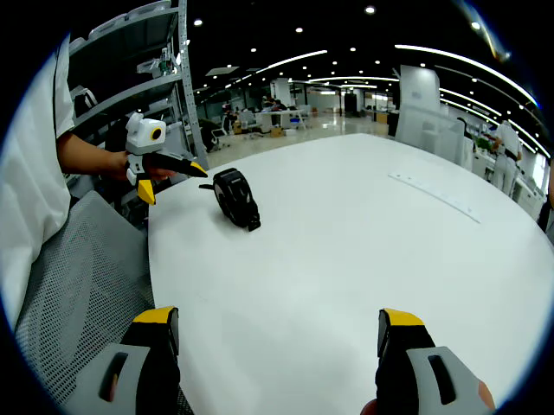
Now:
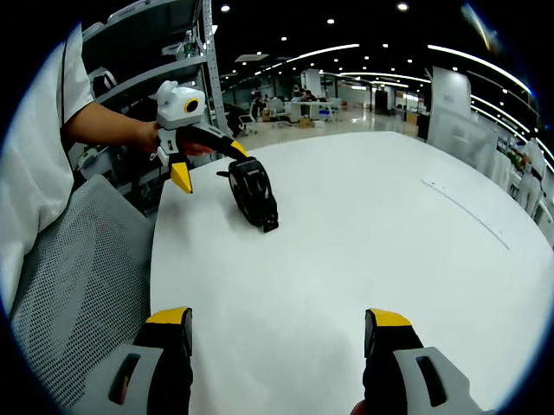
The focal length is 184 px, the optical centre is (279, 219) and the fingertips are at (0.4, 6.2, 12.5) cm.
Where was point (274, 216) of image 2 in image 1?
[256, 217]
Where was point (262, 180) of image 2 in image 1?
[244, 187]
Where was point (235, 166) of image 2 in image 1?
[219, 177]
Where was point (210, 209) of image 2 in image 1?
[198, 218]
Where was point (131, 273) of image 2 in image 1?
[130, 283]
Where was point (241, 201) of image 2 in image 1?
[227, 207]
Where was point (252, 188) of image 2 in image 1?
[236, 195]
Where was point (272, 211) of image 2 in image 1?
[254, 213]
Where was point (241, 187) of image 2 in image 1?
[226, 194]
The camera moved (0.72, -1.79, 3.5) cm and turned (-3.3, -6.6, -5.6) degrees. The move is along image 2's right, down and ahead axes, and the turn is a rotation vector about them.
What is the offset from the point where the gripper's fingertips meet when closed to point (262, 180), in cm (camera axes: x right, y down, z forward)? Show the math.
Same point in image 1: (244, 187)
Lens distortion: small
Corrected for the turn = (244, 187) rotated by (3.3, 6.6, 5.6) degrees = (269, 174)
Shift in x = 269 - 262 = 7 px, too small to triangulate
Depth: about 25.3 cm
Right of the camera: about -2.4 cm
Down from the camera: about -5.5 cm
Offset = (right, down, depth) - fingertips = (-2.4, -5.5, 25.3) - (0.4, 6.2, 12.5) = (-2.8, -11.7, 12.8) cm
Between the fingers? no
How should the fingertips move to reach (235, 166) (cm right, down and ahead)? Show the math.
Same point in image 1: (219, 177)
Lens distortion: too large to triangulate
Depth: about 26.2 cm
Right of the camera: about -6.7 cm
Down from the camera: about -8.0 cm
Offset = (right, down, depth) - fingertips = (-6.7, -8.0, 26.2) - (0.4, 6.2, 12.5) = (-7.1, -14.2, 13.7) cm
Between the fingers? no
